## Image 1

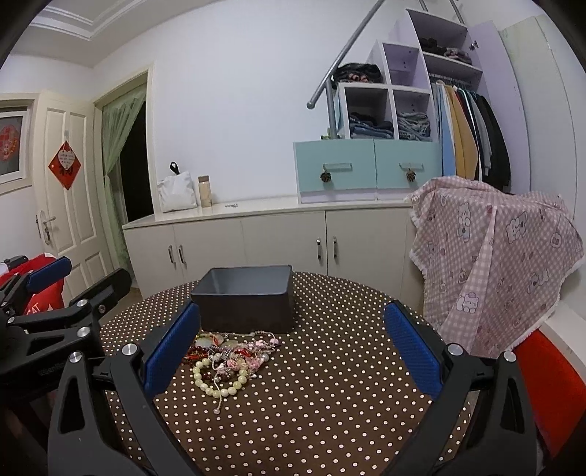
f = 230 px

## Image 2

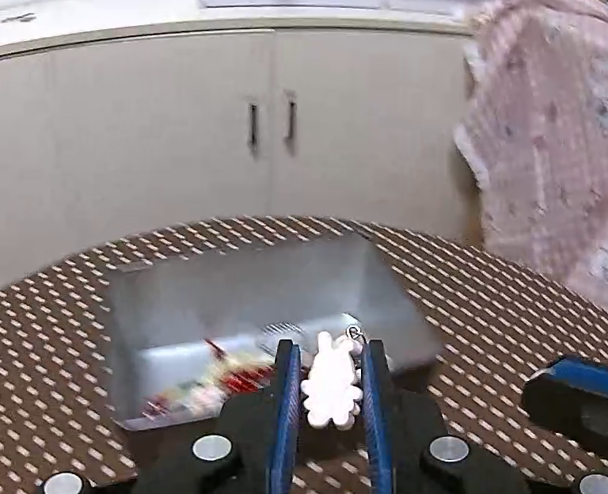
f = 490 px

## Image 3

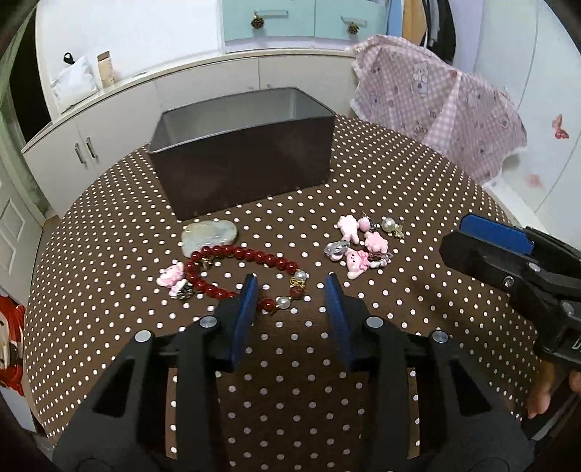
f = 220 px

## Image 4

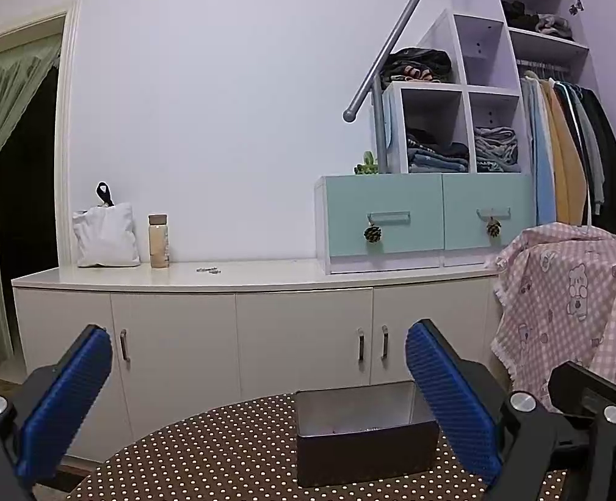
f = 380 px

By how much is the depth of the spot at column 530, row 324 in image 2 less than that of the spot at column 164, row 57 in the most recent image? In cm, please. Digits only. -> 105.1
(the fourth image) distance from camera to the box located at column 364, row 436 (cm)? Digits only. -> 31.9
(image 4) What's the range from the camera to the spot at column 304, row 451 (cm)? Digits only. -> 31.7
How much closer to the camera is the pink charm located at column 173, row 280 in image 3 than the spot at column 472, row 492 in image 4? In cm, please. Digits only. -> 15.8
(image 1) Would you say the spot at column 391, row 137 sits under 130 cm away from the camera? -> Yep
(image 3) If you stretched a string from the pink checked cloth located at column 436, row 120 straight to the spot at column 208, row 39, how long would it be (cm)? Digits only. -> 109.9
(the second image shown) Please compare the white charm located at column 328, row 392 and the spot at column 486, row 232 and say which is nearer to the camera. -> white charm located at column 328, row 392
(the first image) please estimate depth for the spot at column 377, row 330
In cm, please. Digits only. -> 28.3
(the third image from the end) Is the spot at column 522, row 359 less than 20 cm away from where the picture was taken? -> Nope
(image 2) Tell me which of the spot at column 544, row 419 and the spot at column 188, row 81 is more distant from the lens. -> spot at column 188, row 81
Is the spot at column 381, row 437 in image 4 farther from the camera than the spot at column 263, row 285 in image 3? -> Yep
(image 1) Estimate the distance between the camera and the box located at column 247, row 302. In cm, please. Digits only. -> 28.9
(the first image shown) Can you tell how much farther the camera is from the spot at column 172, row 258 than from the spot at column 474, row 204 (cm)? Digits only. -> 53.4
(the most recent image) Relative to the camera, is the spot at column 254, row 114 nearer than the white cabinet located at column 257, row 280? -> Nope
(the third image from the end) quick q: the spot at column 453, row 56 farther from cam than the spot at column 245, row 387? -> Yep
